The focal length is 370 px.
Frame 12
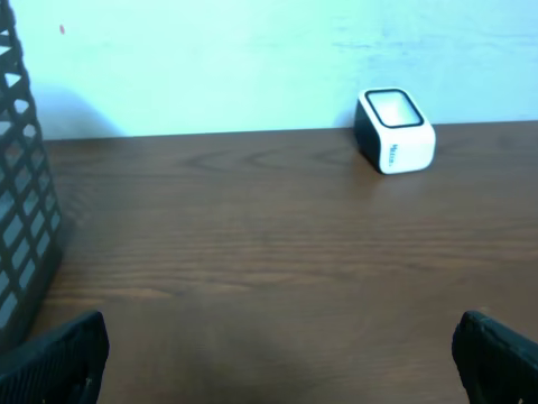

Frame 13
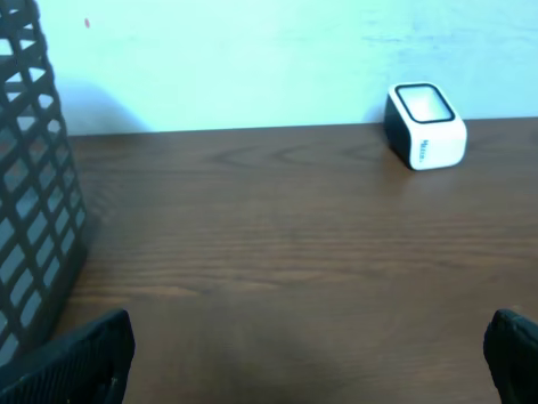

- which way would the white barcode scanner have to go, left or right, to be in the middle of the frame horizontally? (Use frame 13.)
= left
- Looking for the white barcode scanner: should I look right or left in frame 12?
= right
